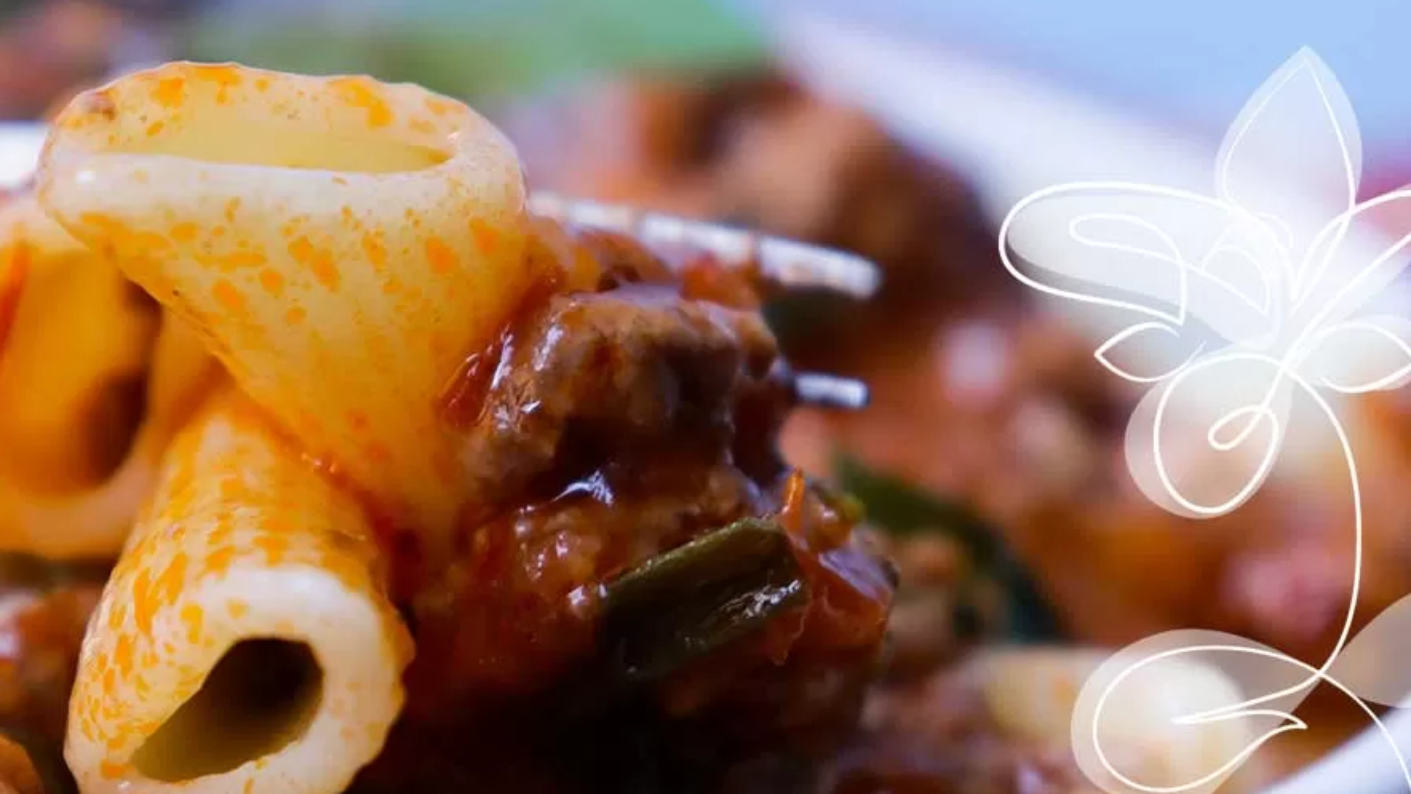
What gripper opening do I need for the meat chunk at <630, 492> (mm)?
About 20 mm

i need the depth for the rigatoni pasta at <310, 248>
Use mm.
About 111 mm

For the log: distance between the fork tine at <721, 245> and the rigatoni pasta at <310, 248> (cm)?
About 3.5 cm

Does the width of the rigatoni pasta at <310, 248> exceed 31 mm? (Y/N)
N

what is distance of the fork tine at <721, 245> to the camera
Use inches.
About 5.5 in

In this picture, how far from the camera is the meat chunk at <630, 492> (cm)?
About 11.5 cm

